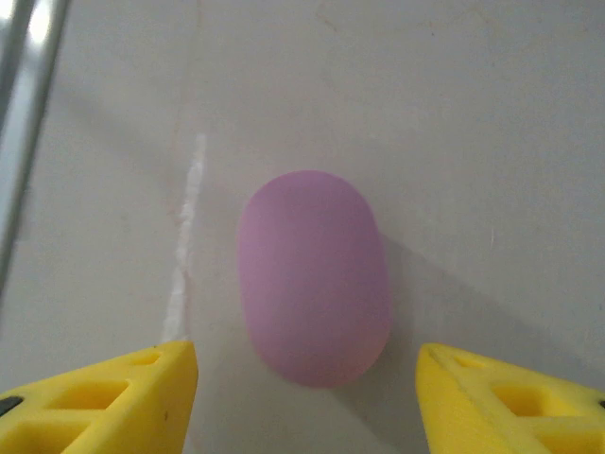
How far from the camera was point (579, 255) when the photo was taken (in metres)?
0.12

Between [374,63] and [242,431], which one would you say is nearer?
[242,431]

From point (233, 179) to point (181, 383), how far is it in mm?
72

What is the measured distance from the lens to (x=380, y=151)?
0.429 feet

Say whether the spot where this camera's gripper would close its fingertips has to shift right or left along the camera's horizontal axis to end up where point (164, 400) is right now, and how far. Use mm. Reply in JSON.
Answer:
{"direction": "left", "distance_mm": 29}

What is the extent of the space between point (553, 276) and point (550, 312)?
0.01 metres

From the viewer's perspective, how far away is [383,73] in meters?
0.14

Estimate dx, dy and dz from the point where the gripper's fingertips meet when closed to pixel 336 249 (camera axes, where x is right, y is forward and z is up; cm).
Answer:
(0.8, 0.7, 2.8)

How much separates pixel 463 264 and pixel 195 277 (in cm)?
9.0

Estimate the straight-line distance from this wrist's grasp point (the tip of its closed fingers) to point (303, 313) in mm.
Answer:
12

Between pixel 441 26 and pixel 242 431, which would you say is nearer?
pixel 242 431

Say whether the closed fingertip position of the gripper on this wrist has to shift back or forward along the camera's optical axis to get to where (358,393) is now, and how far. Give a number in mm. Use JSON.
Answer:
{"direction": "forward", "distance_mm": 22}

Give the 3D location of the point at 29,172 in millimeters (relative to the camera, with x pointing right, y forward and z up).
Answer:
(-103, 140, 21)

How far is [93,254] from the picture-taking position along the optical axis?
0.431 feet

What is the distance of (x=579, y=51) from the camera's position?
0.436ft

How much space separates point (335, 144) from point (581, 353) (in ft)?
0.34

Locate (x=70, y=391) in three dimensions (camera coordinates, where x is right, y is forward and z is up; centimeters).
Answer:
(-4.3, 6.8, -3.0)

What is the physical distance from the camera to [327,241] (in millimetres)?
102

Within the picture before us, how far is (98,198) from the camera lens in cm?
13.6

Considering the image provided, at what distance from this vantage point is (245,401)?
0.388 ft

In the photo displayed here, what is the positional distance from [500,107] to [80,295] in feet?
0.53

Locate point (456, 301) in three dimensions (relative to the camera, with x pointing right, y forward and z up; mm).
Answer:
(50, 119, -24)

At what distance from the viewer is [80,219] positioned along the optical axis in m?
0.13

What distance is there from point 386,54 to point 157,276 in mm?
116
